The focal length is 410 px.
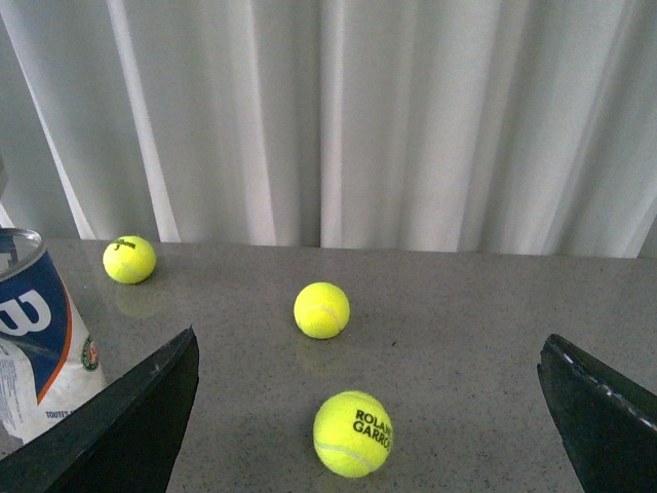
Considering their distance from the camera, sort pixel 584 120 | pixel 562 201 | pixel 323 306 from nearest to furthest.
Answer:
1. pixel 323 306
2. pixel 584 120
3. pixel 562 201

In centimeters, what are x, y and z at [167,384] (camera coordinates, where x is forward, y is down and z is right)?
(8.3, 2.7, -3.3)

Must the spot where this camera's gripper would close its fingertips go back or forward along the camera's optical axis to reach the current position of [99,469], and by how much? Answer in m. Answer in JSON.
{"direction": "back", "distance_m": 0.036}

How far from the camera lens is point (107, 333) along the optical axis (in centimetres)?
50.9

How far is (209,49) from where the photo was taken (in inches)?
22.33

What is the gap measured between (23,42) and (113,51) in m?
0.106

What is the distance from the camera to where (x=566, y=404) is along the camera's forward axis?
0.089m

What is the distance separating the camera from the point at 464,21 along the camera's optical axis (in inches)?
20.04

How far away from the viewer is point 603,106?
0.581 m

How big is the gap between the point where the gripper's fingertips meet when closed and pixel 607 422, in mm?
52

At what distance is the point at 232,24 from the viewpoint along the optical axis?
530 mm

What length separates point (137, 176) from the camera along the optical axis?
26.99 inches

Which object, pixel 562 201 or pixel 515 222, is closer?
pixel 562 201

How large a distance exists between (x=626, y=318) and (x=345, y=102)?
1.573ft

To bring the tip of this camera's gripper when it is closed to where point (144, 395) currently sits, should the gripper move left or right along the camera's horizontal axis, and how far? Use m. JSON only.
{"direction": "left", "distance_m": 0.042}

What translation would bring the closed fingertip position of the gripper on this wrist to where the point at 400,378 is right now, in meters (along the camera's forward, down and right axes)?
(0.348, 0.117, 0.071)

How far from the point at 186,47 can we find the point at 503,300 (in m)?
0.567

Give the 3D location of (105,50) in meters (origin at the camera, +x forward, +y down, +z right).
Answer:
(0.573, -0.284, -0.317)

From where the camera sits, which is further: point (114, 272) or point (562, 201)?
point (562, 201)

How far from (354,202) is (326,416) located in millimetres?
387

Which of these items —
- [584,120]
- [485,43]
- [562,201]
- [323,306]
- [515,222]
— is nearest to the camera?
[323,306]

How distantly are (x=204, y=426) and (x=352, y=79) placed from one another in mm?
457

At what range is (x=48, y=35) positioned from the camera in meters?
0.544

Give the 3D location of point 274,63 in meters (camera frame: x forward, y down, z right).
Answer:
(0.549, -0.254, -0.074)

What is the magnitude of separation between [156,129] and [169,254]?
19.9 cm

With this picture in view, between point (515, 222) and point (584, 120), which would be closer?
point (584, 120)

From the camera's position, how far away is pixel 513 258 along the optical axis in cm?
67.6
